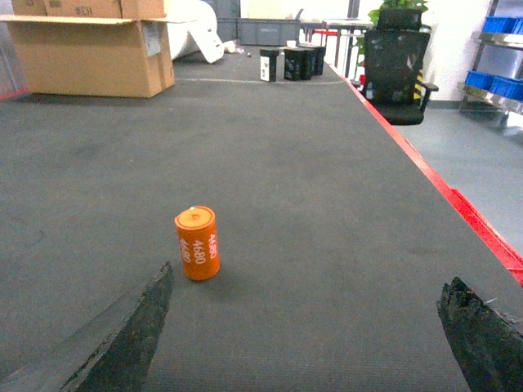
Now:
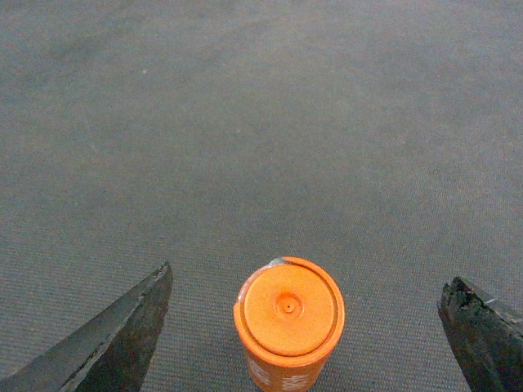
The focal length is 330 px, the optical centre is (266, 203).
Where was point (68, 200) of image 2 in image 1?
[90, 219]
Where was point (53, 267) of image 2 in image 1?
[86, 244]
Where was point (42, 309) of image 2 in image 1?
[82, 259]
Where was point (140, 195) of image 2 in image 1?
[131, 215]
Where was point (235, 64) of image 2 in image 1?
[187, 155]
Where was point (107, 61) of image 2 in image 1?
[107, 155]
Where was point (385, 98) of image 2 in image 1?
[273, 169]
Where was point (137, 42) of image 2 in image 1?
[126, 145]
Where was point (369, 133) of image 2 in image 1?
[260, 185]
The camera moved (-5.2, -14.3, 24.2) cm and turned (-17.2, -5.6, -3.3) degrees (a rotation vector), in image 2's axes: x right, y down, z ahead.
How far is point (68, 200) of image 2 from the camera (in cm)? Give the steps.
Same point in image 1: (90, 219)
Lens distortion: small
With the camera's turn undone = (90, 219) rotated by (17.2, 5.6, 3.3) degrees = (127, 110)
Parallax in y = 110 - 200 = -90 px
Pixels from centre = 110 - 203 = -93 px
Depth = (focal length · move down - pixels from centre · move ahead) / parallax = (330 · (-14.3) - (-93) · 24.2) / (-90) = (-4719 - (-2250.6)) / (-90) = -2468.4 / (-90) = 27.4 cm
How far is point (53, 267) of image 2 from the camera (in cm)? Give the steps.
Same point in image 1: (86, 244)
Lens distortion: small
With the camera's turn undone = (86, 244) rotated by (17.2, 5.6, 3.3) degrees = (125, 135)
Parallax in y = 135 - 267 = -132 px
Pixels from centre = 135 - 203 = -68 px
Depth = (focal length · move down - pixels from centre · move ahead) / parallax = (330 · (-14.3) - (-68) · 24.2) / (-132) = (-4719 - (-1645.6)) / (-132) = -3073.4 / (-132) = 23.3 cm
